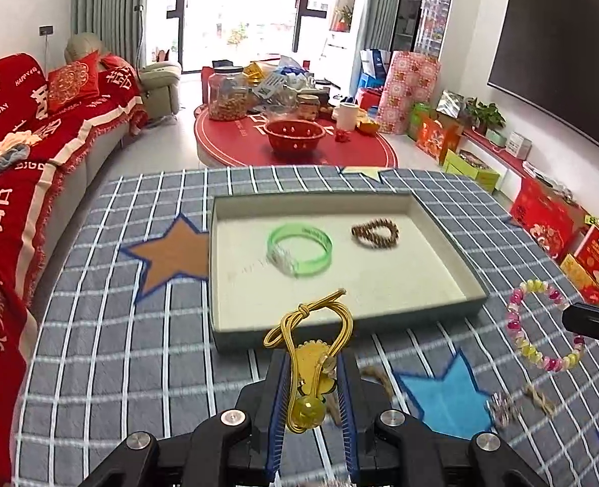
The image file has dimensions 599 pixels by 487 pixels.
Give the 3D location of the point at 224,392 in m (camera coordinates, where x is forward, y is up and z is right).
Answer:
(0.229, -0.120, -0.063)

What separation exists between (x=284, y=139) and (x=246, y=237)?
523mm

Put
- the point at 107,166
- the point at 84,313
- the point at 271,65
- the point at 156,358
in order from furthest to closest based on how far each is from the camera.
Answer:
the point at 107,166
the point at 271,65
the point at 84,313
the point at 156,358

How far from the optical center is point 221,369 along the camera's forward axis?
9.69 inches

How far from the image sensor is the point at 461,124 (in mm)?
2138

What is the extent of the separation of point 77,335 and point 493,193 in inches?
92.72

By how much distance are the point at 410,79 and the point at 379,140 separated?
170.9 centimetres

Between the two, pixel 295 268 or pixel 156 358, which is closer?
pixel 156 358

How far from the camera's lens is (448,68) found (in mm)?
2257

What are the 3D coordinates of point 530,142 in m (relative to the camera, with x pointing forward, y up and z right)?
(1.726, 0.790, 1.643)

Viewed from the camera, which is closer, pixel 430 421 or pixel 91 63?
pixel 430 421

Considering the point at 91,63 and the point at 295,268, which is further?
the point at 91,63

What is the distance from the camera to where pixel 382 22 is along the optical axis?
2.729 meters

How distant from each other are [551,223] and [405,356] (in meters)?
1.611

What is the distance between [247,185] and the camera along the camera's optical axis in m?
0.496

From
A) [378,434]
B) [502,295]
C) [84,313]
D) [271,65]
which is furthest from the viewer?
[271,65]

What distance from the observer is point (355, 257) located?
36.9 cm

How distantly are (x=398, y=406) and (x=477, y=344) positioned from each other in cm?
12.5

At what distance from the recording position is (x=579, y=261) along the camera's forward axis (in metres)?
1.045

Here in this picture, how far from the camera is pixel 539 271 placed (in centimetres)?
39.7

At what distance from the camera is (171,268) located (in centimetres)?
33.4

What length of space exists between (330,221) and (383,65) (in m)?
3.064

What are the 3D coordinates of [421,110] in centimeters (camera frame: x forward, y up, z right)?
(234.3, 115.3, 101.1)
